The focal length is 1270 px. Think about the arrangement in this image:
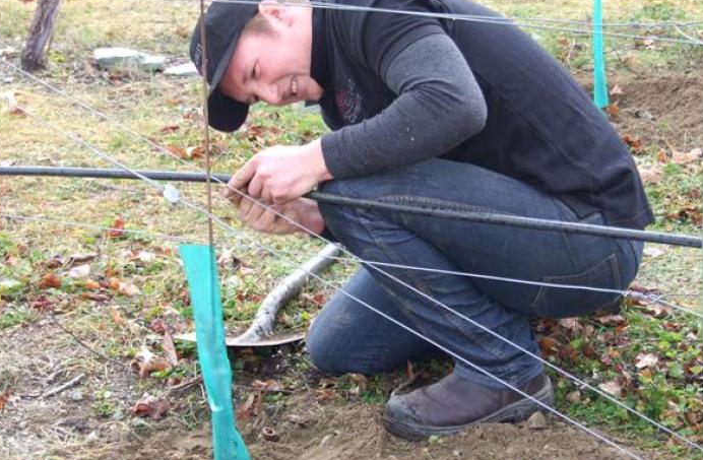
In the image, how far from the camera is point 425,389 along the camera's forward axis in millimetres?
3477

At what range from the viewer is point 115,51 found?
768 cm

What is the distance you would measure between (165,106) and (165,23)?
193 cm

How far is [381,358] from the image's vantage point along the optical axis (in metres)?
3.79

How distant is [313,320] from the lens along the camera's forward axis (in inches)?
158

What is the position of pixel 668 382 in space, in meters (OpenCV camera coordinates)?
(0.91, 0.44, 3.67)

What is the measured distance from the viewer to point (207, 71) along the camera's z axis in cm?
323

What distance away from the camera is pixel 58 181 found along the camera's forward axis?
573cm

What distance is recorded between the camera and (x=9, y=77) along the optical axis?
7.50m

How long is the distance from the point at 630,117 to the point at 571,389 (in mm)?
2890

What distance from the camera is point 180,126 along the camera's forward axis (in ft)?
21.2

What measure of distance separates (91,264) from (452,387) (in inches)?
73.0

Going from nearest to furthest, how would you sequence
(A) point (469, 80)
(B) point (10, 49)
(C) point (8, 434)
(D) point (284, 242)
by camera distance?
(A) point (469, 80)
(C) point (8, 434)
(D) point (284, 242)
(B) point (10, 49)

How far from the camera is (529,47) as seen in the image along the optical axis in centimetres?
327

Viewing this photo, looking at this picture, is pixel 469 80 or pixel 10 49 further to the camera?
pixel 10 49

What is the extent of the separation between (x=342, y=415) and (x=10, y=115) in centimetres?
378

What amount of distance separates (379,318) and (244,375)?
49cm

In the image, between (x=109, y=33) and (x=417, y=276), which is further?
(x=109, y=33)

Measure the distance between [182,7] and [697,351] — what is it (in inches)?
239

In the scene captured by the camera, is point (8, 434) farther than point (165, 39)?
No

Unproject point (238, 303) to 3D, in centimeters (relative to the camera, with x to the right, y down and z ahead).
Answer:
(-39, 25, 440)

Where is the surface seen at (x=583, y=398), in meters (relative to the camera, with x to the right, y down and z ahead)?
(0.66, 0.48, 3.62)

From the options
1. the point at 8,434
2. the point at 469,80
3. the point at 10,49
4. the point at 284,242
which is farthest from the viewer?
the point at 10,49
